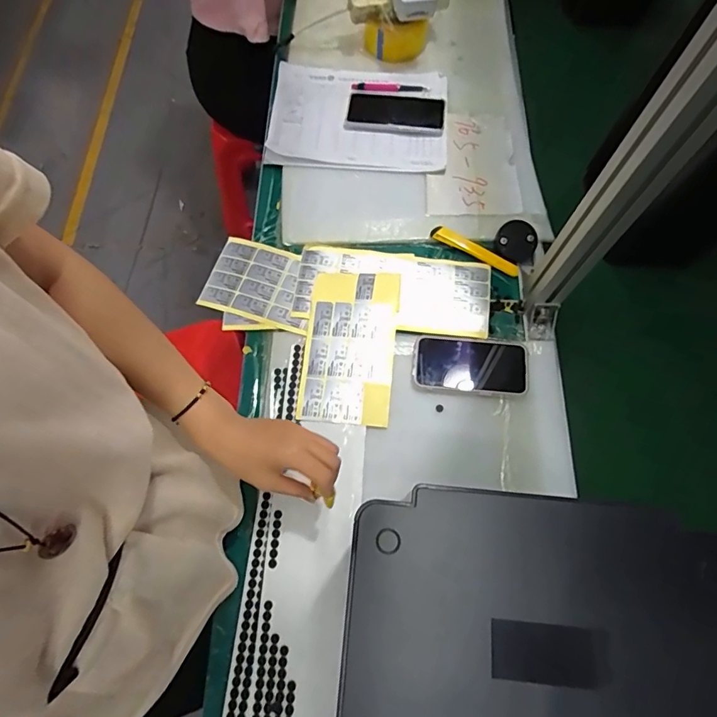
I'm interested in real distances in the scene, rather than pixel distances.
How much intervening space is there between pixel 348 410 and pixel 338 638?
258 mm

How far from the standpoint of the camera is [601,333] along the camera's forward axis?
81.6cm

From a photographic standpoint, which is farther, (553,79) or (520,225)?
(553,79)

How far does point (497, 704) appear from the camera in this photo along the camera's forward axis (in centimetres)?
21.2

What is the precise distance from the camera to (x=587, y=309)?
0.798 metres

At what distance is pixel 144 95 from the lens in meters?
1.836

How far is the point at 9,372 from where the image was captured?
0.758ft

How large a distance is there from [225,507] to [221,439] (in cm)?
9.5

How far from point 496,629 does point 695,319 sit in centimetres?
70.0

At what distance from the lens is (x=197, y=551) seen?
1.455ft

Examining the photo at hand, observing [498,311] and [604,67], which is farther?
[604,67]

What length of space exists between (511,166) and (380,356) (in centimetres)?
39.2

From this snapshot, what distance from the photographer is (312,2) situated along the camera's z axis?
0.893 metres

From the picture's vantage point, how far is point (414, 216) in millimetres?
710

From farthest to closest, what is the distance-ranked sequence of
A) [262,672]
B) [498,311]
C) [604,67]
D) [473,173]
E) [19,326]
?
1. [604,67]
2. [473,173]
3. [498,311]
4. [262,672]
5. [19,326]

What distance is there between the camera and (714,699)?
0.664ft

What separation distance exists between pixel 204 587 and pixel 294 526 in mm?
125

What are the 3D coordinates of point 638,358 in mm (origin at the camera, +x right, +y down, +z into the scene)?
(480, -1, 807)

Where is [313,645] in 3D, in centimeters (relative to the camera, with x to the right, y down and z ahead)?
(-5.0, 31.7, 51.9)

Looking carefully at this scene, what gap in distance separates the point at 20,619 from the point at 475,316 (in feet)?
1.878

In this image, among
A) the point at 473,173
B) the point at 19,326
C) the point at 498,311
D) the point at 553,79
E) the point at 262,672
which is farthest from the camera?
the point at 553,79

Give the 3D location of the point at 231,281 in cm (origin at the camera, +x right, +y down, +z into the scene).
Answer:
(-18.7, -11.3, 69.1)

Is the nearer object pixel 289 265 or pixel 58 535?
pixel 58 535
